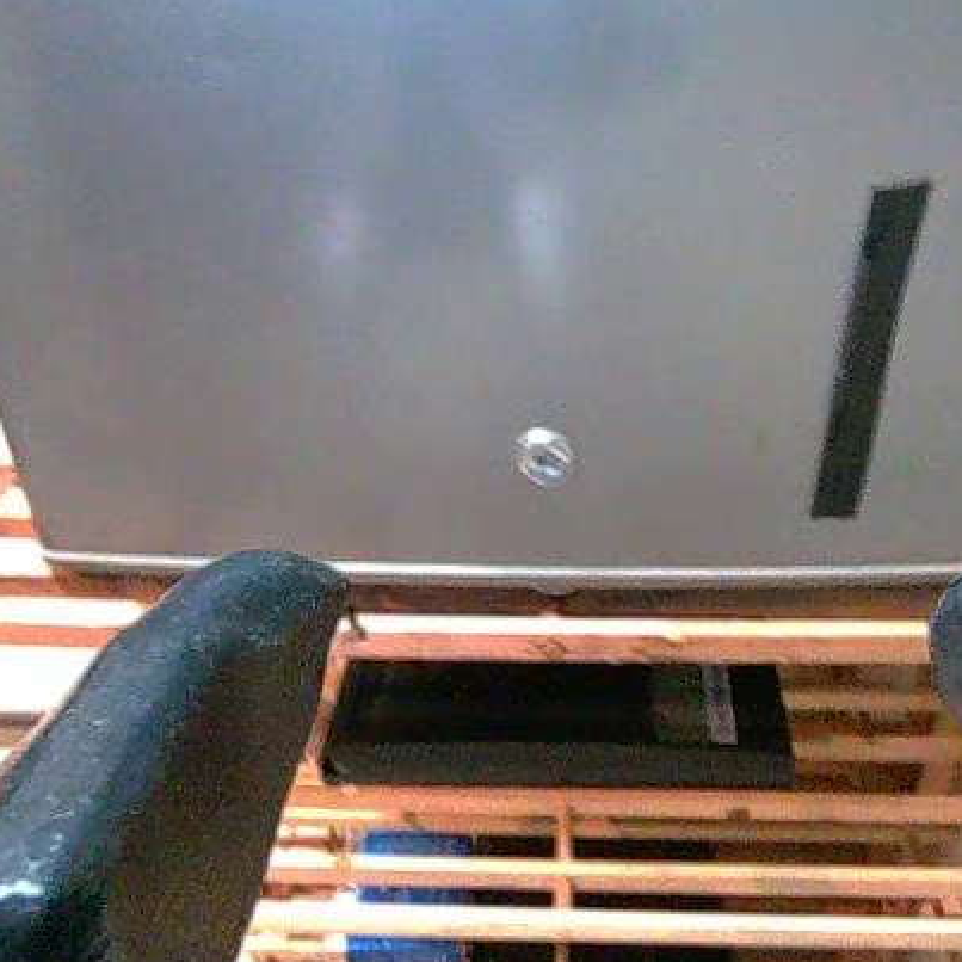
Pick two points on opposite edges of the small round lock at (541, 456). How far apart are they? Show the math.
Physical size ≈ 2.0 cm
Endpoints: (516, 443), (569, 470)
Size in the image = sqrt((569 - 516)^2 + (470 - 443)^2) = 59 px
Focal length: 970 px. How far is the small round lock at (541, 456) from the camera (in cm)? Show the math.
Depth = focal length * physical size / size in the image = 970 * 2.0 / 59 = 32.9 cm
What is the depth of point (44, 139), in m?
0.281
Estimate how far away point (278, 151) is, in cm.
28.1
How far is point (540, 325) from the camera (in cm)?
30.4
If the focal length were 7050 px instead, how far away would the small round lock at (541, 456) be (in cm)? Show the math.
Depth = focal length * physical size / size in the image = 7050 * 2.0 / 59 = 239.0 cm
